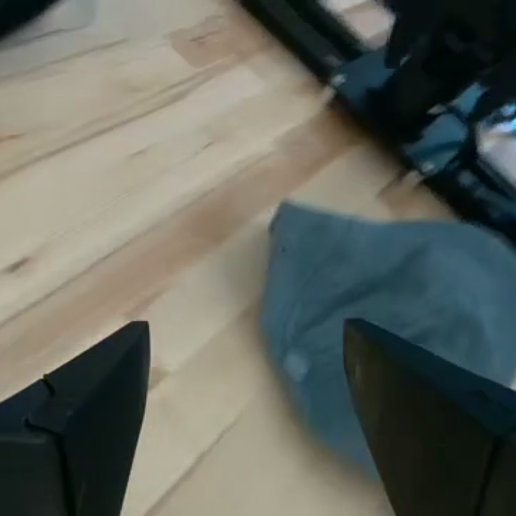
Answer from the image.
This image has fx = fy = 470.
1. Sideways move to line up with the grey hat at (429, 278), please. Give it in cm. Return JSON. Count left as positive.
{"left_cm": -12.1}
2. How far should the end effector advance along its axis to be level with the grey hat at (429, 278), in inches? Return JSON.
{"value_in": 6.3}
